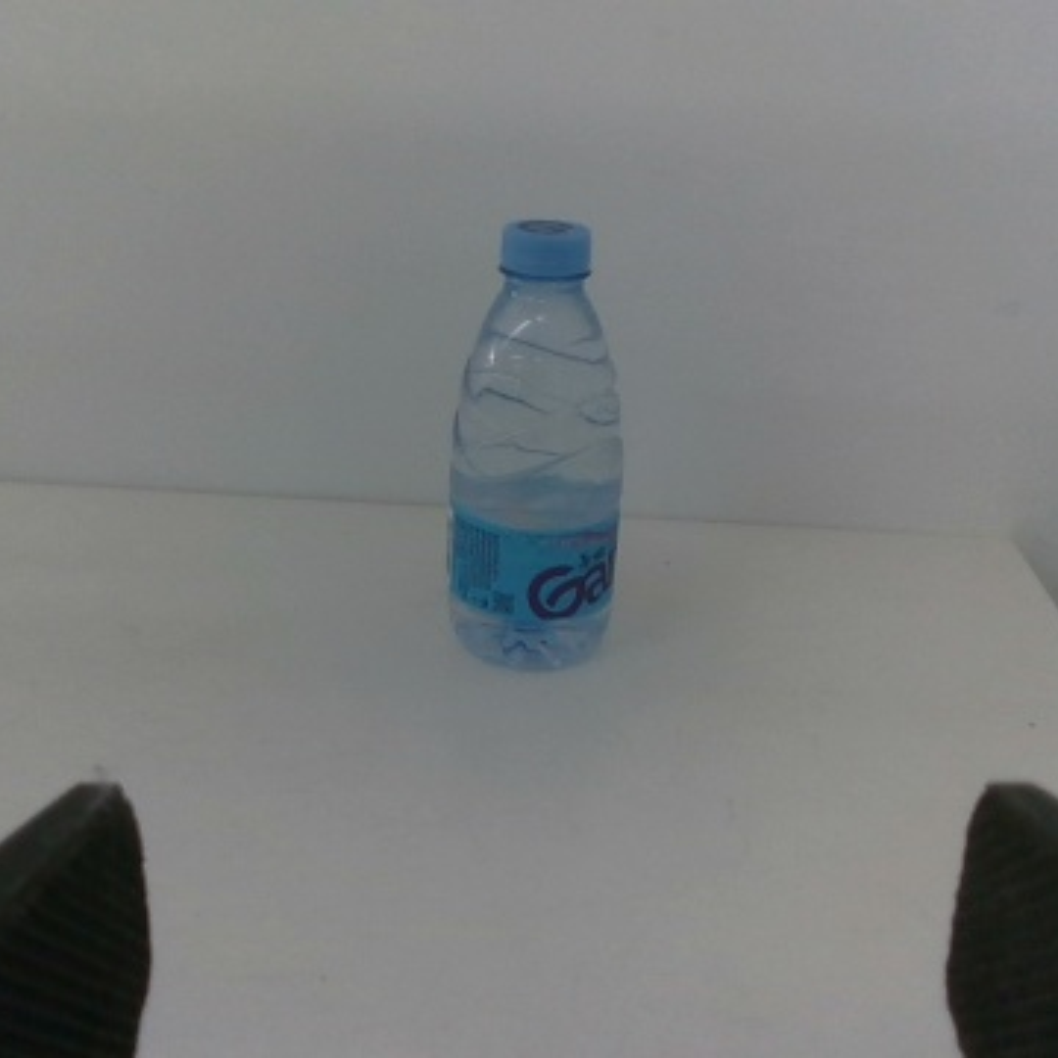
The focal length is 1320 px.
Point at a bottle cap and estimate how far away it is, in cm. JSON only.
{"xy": [545, 245], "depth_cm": 46.6}
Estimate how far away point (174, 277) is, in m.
0.612
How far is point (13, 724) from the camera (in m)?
0.469
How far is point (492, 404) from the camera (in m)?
0.484
